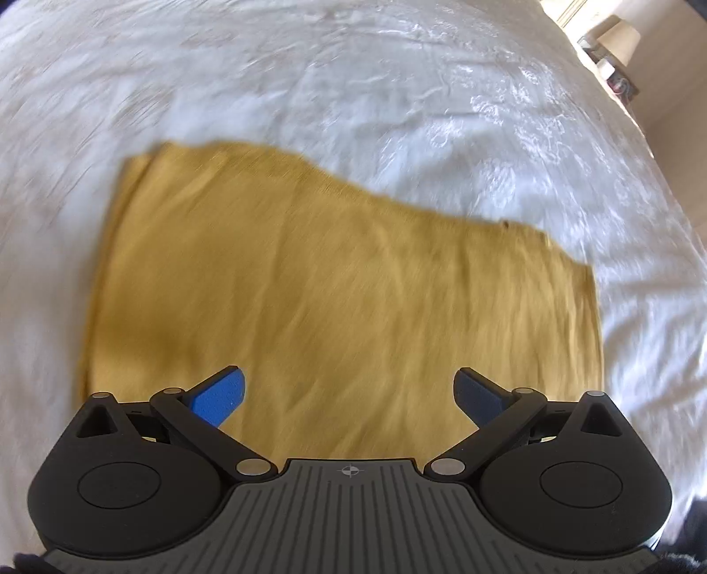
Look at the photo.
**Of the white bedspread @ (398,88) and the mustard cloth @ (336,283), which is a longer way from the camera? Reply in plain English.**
Of the white bedspread @ (398,88) and the mustard cloth @ (336,283), the more remote from the camera is the white bedspread.

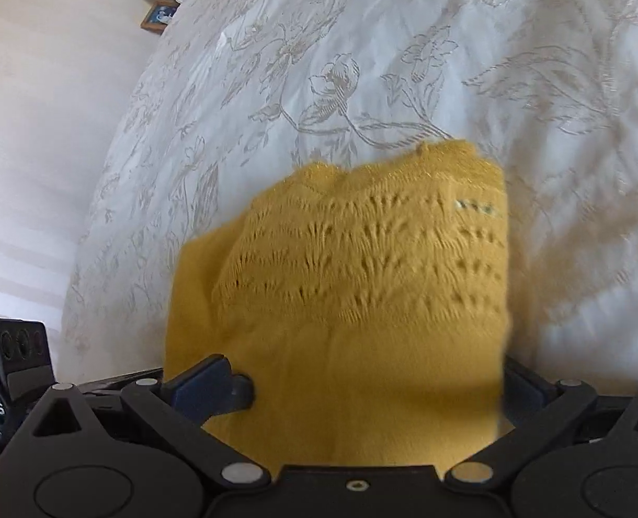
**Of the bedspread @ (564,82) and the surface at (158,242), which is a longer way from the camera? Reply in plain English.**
Of the bedspread @ (564,82) and the surface at (158,242), the more remote from the camera is the surface at (158,242).

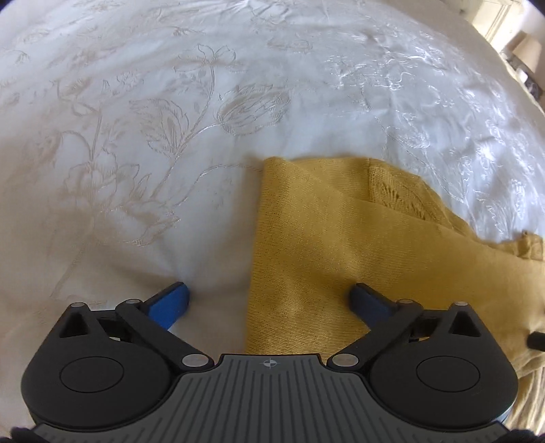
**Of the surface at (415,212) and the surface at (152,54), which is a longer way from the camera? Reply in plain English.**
Of the surface at (415,212) and the surface at (152,54), the more remote from the camera is the surface at (152,54).

